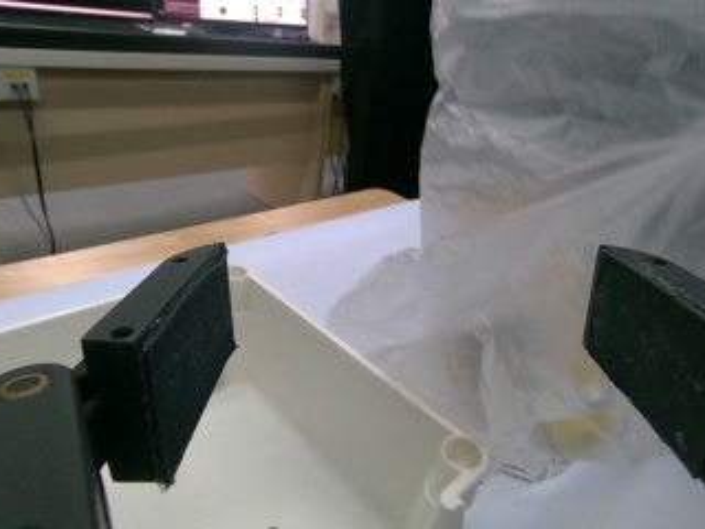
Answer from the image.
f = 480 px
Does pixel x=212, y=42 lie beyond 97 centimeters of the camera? Yes
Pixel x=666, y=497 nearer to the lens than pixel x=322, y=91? Yes
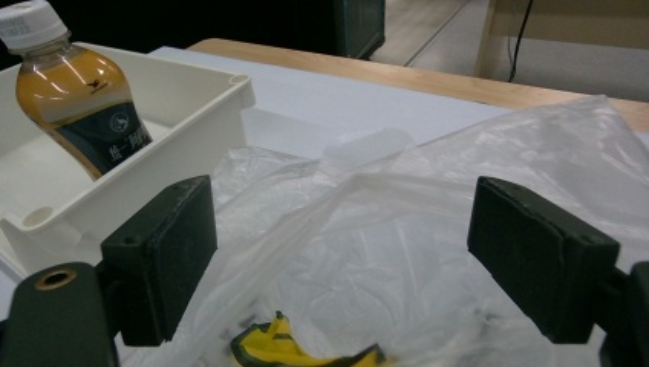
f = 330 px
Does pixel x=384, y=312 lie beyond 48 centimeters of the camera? No
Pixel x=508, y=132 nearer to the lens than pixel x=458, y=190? No
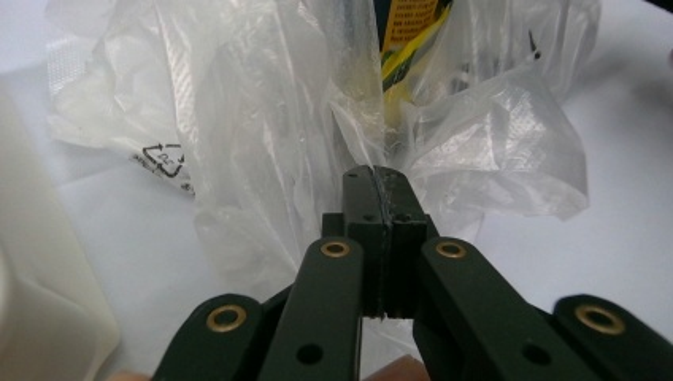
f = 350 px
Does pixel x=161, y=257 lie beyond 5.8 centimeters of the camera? Yes
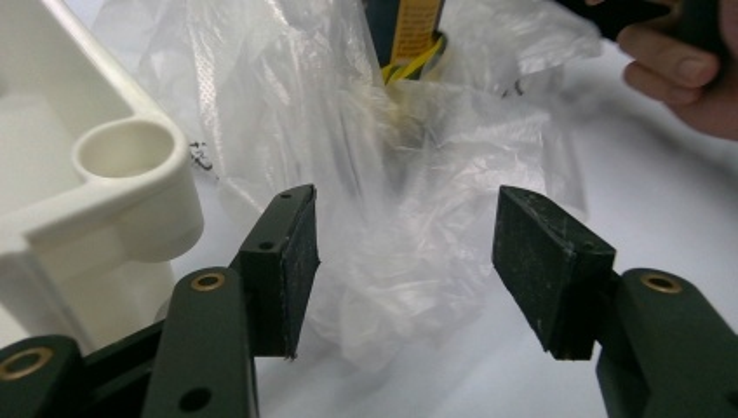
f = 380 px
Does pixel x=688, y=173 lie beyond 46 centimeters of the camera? No
